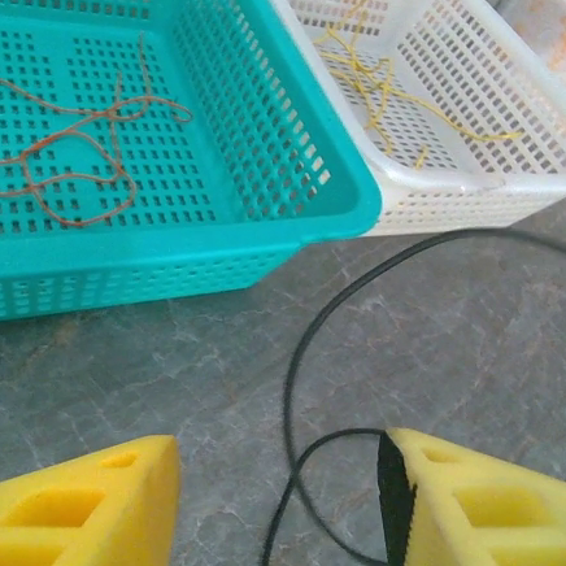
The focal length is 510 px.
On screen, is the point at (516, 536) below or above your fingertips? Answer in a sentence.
The point at (516, 536) appears below the fingertips in the picture.
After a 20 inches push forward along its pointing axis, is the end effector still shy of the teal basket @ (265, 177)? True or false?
False
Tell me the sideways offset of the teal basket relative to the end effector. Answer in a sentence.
The left/right displacement of the teal basket relative to the tool tip is 0.4 inches to the left.
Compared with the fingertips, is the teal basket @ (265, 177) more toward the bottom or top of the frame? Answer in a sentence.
The teal basket @ (265, 177) is nearer the top of the frame than the fingertips.
